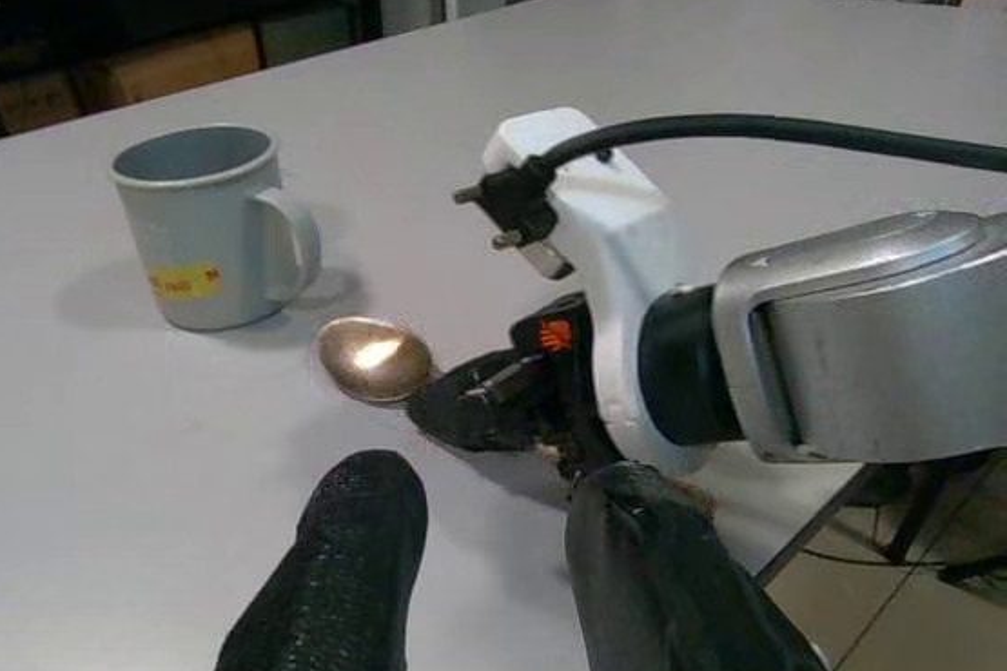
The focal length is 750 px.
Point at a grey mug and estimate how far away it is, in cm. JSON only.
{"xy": [211, 225], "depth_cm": 34.5}
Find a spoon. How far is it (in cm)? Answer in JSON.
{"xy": [374, 359], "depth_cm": 34.0}
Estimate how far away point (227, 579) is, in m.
0.258
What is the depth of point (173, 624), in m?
0.246
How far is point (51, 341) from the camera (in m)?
0.386
